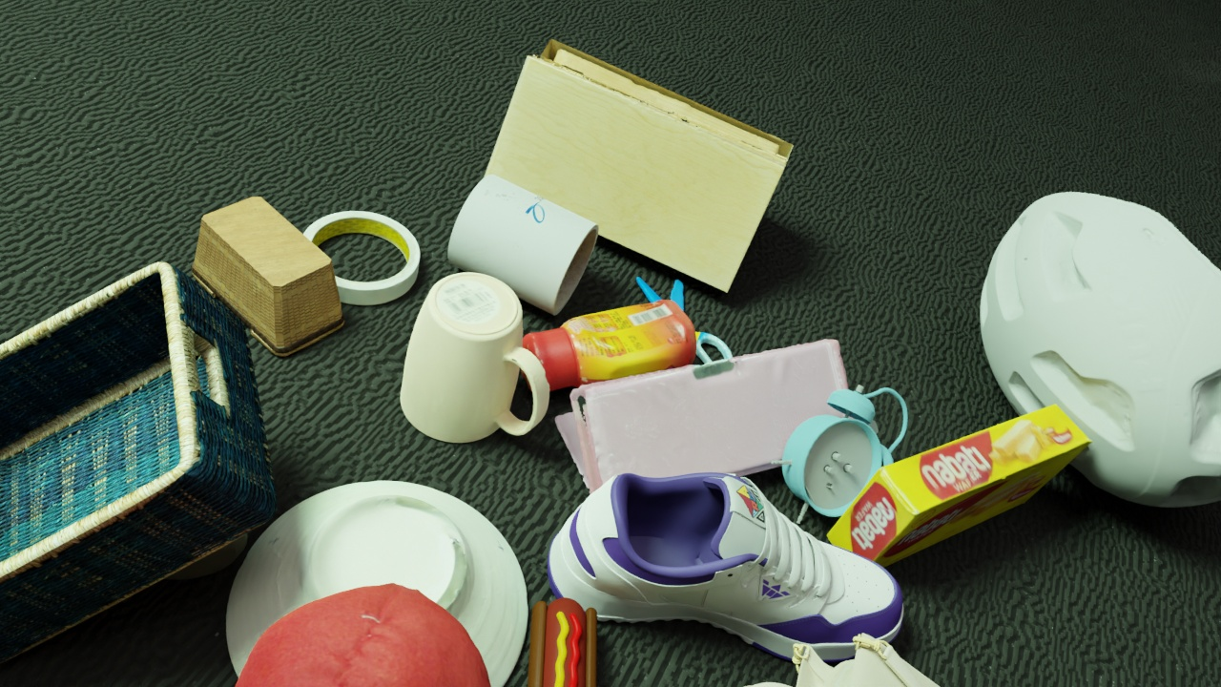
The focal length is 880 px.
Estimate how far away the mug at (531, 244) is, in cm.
74.2
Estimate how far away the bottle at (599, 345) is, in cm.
68.3
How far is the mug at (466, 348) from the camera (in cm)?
61.2
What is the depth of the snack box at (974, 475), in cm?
66.0
